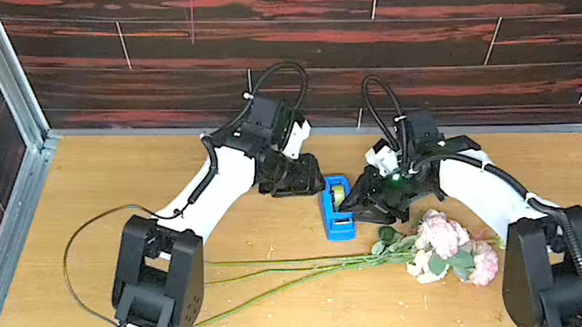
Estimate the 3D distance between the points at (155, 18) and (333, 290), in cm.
55.9
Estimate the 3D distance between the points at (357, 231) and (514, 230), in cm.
45.4
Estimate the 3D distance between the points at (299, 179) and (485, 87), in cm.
44.5
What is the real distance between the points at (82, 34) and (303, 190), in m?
0.494
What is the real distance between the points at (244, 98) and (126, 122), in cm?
44.2
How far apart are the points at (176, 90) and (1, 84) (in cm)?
32.9
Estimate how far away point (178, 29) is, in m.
1.039
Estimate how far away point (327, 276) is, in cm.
99.1
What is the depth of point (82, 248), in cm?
65.1
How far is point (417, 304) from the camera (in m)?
0.977
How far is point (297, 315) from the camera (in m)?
0.964
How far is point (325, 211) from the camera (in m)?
1.056
